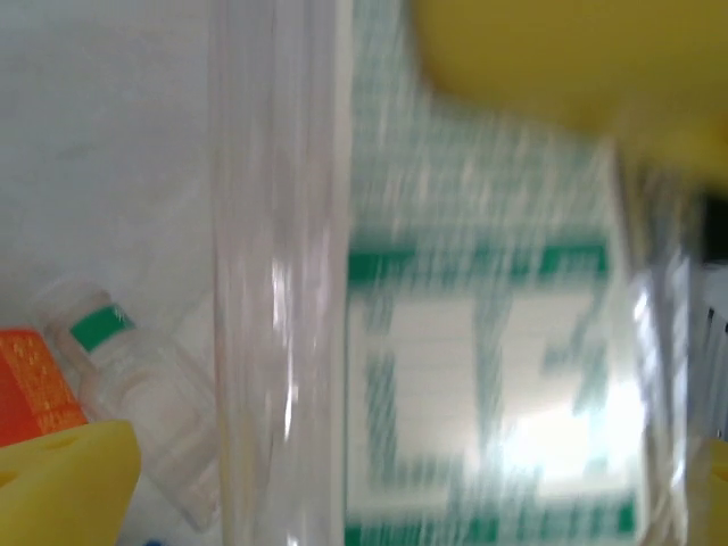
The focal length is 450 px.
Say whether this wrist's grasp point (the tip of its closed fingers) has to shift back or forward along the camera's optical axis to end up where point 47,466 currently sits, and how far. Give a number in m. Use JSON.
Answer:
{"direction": "back", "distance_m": 0.023}

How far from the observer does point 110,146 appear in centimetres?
35.9

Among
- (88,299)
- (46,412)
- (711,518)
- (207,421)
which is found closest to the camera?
(711,518)

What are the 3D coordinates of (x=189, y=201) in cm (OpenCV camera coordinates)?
(-13.8, -5.9, 36.5)

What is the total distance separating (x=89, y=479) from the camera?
0.255ft

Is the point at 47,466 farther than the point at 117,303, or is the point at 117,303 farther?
the point at 117,303

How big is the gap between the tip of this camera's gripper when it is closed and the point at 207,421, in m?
0.236

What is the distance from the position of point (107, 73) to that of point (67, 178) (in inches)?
4.71

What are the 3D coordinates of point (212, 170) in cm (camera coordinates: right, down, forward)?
(-12.6, -9.1, 38.8)

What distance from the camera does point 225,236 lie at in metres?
0.361

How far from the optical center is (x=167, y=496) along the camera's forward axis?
0.269 meters

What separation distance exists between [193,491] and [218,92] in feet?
1.147

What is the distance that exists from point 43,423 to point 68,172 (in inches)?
8.09

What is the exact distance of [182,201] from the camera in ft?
1.189

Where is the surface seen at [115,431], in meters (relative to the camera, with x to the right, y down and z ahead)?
(-0.048, 0.031, 0.088)

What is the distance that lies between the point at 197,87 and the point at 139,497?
352mm

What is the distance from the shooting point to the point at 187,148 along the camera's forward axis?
38.7 centimetres

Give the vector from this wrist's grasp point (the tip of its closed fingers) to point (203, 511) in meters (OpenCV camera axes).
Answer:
(-0.096, 0.110, 0.179)

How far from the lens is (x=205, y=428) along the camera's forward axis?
0.294m

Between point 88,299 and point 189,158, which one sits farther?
point 189,158

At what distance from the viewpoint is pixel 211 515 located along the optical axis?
10.73 inches

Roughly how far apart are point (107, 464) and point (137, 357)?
9.35 inches

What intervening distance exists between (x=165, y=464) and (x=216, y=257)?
0.153 meters

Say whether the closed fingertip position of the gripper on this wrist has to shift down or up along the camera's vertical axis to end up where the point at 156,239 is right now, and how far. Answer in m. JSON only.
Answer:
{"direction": "up", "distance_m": 0.062}

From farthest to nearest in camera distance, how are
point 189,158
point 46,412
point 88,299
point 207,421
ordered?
point 189,158 → point 207,421 → point 88,299 → point 46,412

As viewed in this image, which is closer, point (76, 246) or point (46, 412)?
point (46, 412)

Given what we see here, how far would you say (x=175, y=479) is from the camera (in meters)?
0.274
